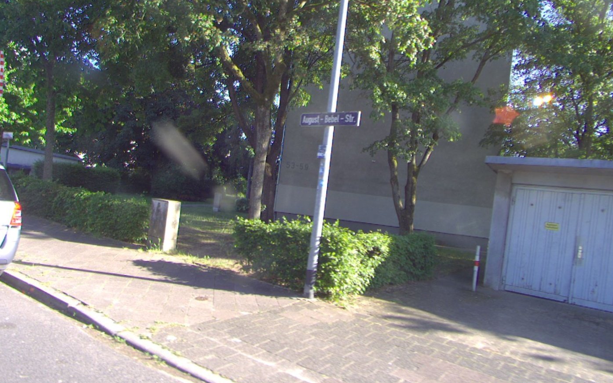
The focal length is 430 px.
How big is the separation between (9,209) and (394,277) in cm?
654

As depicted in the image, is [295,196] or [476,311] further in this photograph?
[295,196]

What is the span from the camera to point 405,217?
50.8 feet

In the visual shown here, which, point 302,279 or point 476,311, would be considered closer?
point 302,279

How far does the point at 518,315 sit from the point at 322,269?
11.2 ft

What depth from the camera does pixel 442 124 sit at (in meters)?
10.8

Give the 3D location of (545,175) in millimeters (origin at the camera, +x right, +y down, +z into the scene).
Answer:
(4992, -324, 9506)

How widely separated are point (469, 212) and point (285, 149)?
9.47 m

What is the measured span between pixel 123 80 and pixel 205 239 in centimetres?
798

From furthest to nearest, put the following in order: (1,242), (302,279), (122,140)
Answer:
(122,140) > (302,279) > (1,242)

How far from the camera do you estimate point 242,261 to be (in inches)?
338

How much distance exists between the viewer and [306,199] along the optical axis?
71.9ft

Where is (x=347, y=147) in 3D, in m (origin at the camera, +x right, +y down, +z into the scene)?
(2.02, -2.11, 21.93)

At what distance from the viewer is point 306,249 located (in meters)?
6.80

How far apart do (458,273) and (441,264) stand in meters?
0.88

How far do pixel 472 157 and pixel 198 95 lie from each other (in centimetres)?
1349

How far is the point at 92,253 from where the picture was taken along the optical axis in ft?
26.5

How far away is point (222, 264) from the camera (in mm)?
8090

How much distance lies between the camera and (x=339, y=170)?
21.9 m

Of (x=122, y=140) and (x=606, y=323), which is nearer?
(x=606, y=323)

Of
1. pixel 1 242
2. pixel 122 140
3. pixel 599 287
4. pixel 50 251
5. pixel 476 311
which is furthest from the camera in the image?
pixel 122 140

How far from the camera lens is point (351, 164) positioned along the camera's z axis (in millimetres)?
21911

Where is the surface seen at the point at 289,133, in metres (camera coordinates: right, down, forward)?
(-0.88, -2.83, 22.04)
